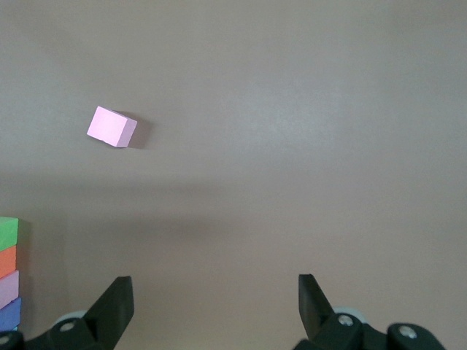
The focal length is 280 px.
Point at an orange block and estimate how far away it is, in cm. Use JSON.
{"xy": [9, 254], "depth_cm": 60.6}
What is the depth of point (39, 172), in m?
0.611
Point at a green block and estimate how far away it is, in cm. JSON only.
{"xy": [9, 224], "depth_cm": 59.7}
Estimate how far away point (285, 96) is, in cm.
59.0
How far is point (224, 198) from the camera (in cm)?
61.6
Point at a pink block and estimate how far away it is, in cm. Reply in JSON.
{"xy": [112, 127], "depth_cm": 53.8}
